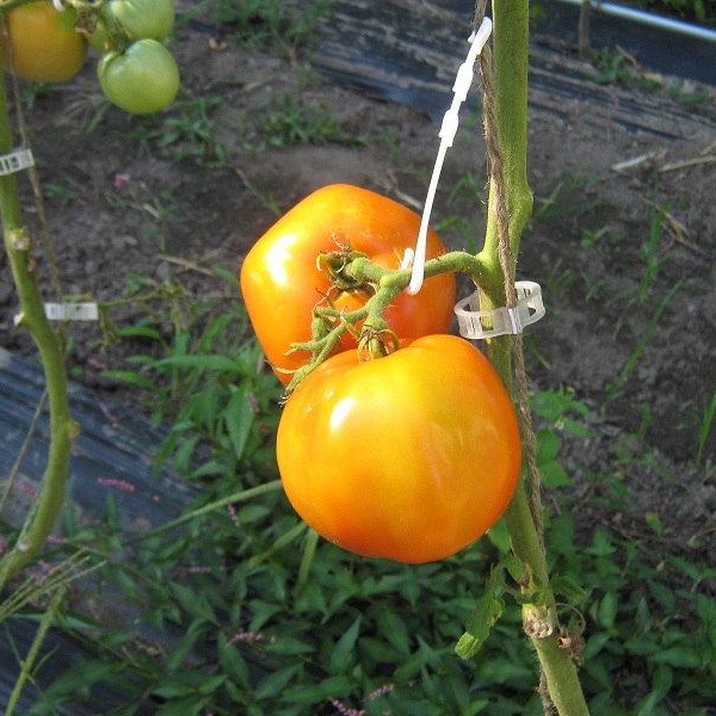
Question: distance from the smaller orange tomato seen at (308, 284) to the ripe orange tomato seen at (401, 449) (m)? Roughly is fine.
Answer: 0.09 metres

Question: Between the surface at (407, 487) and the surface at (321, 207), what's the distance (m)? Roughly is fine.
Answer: 0.13 metres

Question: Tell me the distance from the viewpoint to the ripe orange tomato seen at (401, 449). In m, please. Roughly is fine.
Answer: 0.46 metres

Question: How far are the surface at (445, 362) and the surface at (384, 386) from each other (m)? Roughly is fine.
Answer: 0.02 metres

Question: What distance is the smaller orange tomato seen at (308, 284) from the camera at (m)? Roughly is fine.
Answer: 0.52 metres

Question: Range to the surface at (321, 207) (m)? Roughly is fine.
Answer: 0.53 metres

